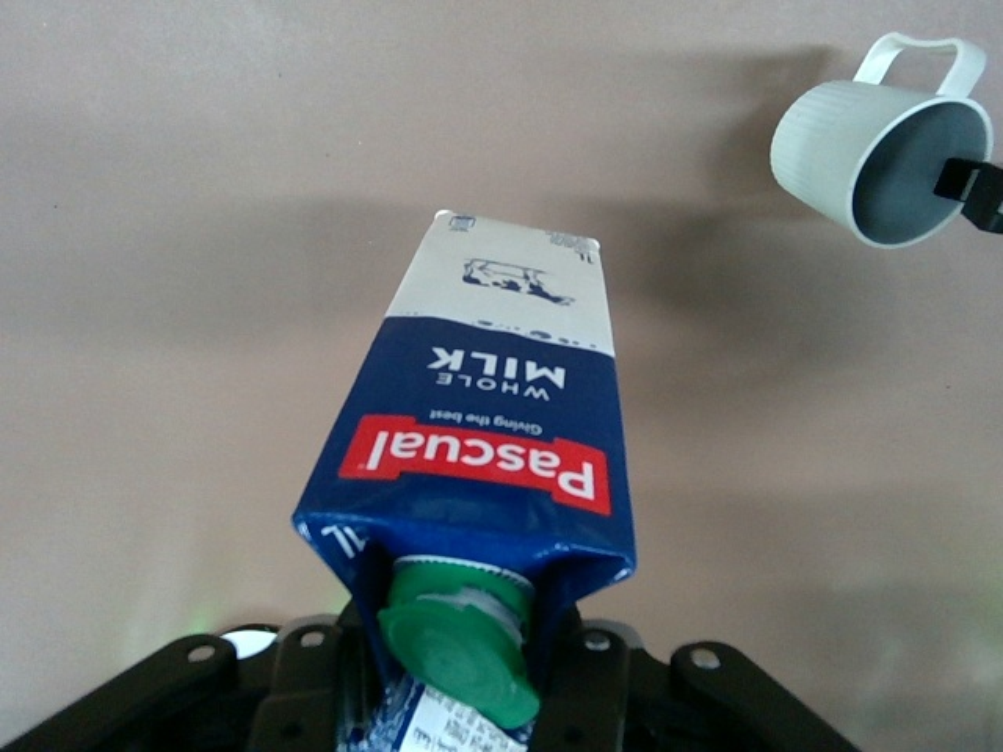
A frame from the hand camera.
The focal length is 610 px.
Compared with the cup, which side is the green cap near (444, 633) on in the image, left or right? Format: JSON
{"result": "left"}
With respect to the cup, does the green cap near (444, 633) appear down or up in the frame? Format: JSON
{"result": "down"}
Considering only width, is the green cap near (444, 633) narrow enough to pass between fingers opened to 0.013 m? Format: JSON
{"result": false}
Which way does the cup need to move relative to the camera to reach the green cap near (444, 633), farther or closer? Format: JSON
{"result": "closer"}
